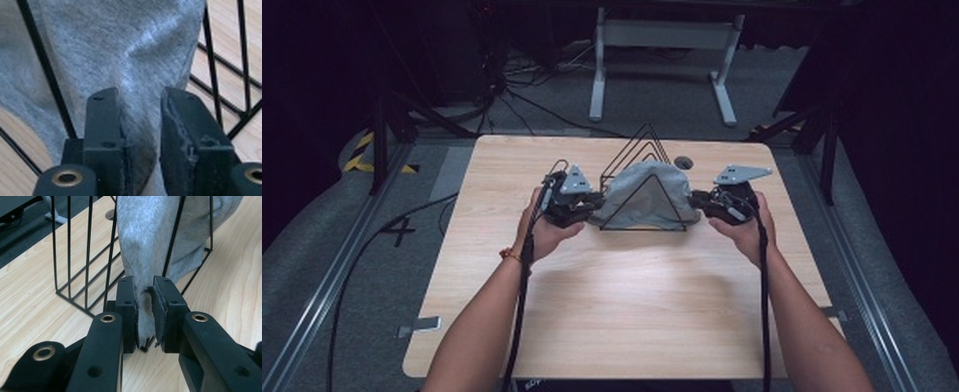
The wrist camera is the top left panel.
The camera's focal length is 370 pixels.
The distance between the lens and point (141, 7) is 12 centimetres.
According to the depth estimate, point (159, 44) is 12 centimetres from the camera.
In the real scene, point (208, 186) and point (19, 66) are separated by 18 centimetres, point to point.
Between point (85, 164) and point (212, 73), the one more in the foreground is point (85, 164).
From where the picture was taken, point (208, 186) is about 8 centimetres away.
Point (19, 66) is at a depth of 23 centimetres.
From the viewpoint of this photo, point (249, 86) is 26 centimetres away.
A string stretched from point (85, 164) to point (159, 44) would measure 6 centimetres.
